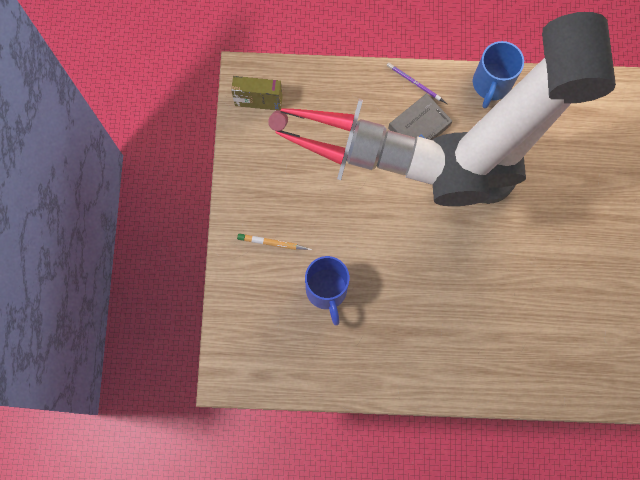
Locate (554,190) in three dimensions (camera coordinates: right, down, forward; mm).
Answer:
(416, -88, 1487)

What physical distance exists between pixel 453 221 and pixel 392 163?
341 millimetres

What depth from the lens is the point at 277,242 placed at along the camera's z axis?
145.2 centimetres

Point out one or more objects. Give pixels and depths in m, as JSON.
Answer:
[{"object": "box", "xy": [422, 120], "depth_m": 1.489}, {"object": "mug", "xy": [327, 284], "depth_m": 1.442}]

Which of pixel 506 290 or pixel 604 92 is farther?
pixel 506 290

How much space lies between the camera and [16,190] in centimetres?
144.2

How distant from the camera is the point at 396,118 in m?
1.49

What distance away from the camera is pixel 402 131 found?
58.42 inches

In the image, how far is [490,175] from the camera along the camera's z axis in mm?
1344

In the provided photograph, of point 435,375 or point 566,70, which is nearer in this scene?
point 566,70

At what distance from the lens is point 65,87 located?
66.43 inches

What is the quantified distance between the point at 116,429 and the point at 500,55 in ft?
4.11

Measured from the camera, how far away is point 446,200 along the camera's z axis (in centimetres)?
118.4

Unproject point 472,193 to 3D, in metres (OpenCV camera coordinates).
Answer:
(0.210, -0.064, 1.154)

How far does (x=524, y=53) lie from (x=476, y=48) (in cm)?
13.0

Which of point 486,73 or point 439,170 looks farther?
point 486,73

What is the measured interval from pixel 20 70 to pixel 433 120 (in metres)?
0.72

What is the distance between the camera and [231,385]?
140.6cm
